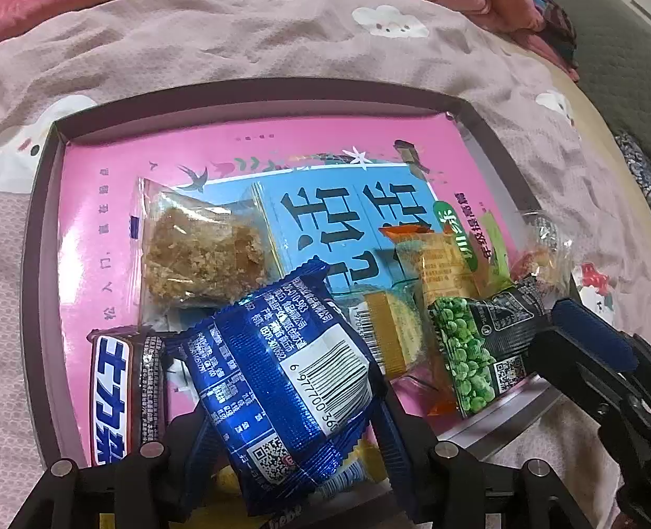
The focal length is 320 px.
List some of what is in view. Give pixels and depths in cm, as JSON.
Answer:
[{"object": "blue packet", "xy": [278, 390], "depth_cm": 8.6}]

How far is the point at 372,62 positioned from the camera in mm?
241

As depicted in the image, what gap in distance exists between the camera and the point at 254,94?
0.181 m

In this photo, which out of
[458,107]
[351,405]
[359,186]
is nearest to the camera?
[351,405]

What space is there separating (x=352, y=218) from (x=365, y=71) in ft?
0.484

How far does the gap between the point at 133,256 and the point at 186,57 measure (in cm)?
16.7

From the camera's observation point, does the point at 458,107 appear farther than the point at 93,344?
Yes

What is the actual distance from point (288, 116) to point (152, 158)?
0.301 feet

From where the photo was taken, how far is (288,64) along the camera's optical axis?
8.40 inches

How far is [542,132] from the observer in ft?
0.923

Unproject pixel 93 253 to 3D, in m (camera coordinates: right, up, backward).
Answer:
(-0.112, 0.009, -0.129)

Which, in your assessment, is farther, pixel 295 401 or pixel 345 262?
pixel 345 262

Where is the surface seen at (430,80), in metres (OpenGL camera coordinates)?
(0.098, 0.171, -0.252)

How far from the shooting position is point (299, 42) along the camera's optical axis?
0.230 m

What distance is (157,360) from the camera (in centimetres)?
10.8

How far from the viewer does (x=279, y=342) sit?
9.3 centimetres

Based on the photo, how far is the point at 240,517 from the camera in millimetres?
74

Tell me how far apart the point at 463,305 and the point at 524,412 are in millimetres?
79
